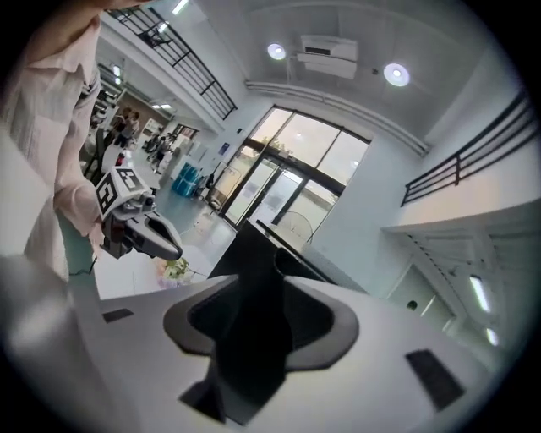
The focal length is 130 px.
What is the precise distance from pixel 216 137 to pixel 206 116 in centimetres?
81.8

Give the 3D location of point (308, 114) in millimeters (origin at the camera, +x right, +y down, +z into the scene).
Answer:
(1472, -3328, 3461)

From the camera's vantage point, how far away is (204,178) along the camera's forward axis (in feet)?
11.98

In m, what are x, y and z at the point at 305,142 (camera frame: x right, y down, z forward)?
(1.242, -2.150, 3.389)

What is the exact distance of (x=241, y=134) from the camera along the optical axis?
12.298 ft

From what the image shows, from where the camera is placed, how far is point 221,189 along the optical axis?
12.938 feet

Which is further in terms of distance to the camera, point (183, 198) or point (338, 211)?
point (183, 198)

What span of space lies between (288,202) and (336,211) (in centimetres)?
123.6

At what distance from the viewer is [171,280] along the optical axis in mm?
386

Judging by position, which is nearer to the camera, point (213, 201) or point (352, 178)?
point (352, 178)

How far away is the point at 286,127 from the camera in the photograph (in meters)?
3.66

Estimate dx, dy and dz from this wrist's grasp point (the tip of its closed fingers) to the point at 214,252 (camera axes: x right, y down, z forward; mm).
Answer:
(-899, 637, 2095)

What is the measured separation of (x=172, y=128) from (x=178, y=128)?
331mm

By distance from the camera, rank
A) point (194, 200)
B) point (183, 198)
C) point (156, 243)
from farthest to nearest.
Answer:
point (194, 200)
point (183, 198)
point (156, 243)

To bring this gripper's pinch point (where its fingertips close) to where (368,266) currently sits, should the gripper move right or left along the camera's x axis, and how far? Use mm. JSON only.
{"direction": "right", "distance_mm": 2324}

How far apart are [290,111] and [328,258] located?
4748mm

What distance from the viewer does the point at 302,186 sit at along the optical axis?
128.72 inches

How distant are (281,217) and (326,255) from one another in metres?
1.48

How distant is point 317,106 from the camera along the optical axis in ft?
9.84

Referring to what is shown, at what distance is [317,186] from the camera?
3.16 m

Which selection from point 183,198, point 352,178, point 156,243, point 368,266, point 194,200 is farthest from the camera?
point 194,200

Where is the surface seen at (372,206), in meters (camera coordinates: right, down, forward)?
(2.472, -0.183, 2.383)

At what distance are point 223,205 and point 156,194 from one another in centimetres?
189.2

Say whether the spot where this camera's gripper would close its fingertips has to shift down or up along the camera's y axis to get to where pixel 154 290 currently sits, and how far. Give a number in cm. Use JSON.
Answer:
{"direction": "down", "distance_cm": 24.3}

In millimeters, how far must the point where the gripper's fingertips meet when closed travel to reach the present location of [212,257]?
2245

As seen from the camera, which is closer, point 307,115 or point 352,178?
point 352,178

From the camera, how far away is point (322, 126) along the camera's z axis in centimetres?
327.1
